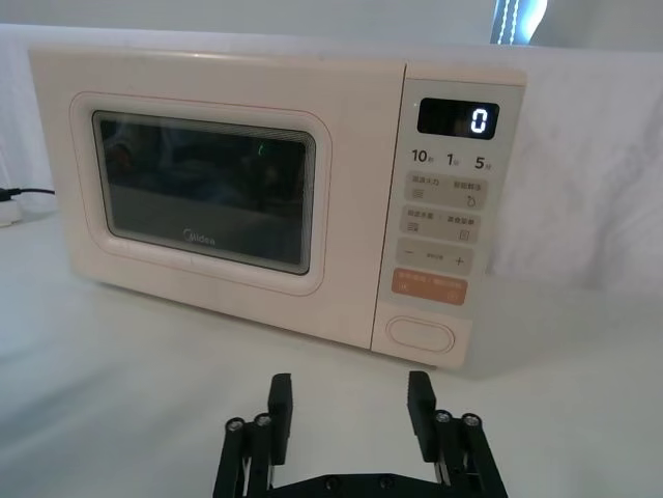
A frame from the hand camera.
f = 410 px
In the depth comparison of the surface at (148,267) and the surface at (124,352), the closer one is the surface at (124,352).
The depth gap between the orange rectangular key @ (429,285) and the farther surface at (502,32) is 9.9 inches.
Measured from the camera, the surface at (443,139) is 11.3 inches away.
